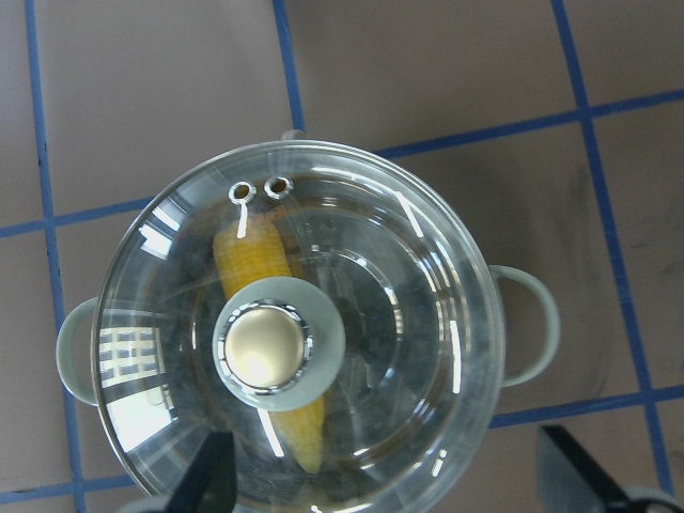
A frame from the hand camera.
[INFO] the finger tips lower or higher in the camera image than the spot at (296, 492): higher
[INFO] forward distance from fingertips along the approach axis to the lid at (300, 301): 4 in
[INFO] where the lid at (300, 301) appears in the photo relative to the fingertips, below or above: above
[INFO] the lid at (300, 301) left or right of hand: left
